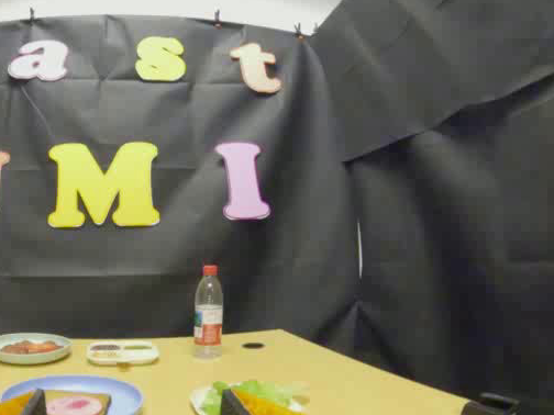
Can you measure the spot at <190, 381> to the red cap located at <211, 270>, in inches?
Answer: 10.9 inches.
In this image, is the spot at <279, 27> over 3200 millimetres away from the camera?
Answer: Nope.
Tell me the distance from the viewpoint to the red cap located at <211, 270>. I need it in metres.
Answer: 0.738 metres.
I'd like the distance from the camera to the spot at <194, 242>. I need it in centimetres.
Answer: 108.1 centimetres.
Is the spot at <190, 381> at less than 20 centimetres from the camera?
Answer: Nope.
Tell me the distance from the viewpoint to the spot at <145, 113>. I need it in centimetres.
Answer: 111.3 centimetres.
